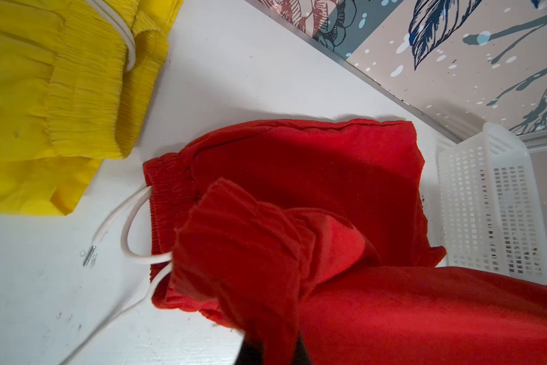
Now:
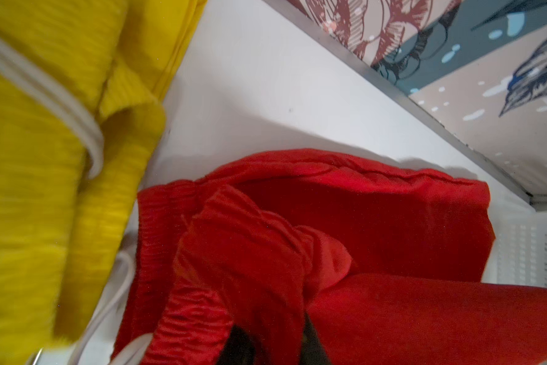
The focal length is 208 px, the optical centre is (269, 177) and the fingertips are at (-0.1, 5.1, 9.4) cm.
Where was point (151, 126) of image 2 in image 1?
[158, 53]
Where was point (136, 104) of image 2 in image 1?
[152, 29]
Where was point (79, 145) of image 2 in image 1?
[123, 47]
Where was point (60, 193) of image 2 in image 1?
[113, 71]
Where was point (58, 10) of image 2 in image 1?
out of view
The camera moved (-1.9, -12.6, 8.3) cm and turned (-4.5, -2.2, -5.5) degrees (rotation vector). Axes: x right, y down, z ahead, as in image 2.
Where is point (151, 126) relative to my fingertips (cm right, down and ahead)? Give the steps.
In image 1: (158, 53)
Lens distortion: small, but non-square pixels can throw off triangulation
Estimated depth ≈ 13.9 cm
Right of the camera ≈ -7.9 cm
Down from the camera ≈ -3.2 cm
From the fingertips = (right, down, depth) - fingertips = (-7.9, -3.2, 13.9) - (-0.1, 5.1, 9.4) = (-7.8, -8.3, 4.5) cm
Would closing now pinch that exact spot? no
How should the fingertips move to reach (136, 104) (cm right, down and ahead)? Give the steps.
In image 1: (152, 29)
Lens distortion: small, but non-square pixels can throw off triangulation
Estimated depth ≈ 13.2 cm
Right of the camera ≈ -8.5 cm
Down from the camera ≈ -4.3 cm
From the fingertips = (right, down, depth) - fingertips = (-8.5, -4.3, 13.2) - (-0.1, 5.1, 9.4) = (-8.4, -9.4, 3.8) cm
Would closing now pinch that exact spot? no
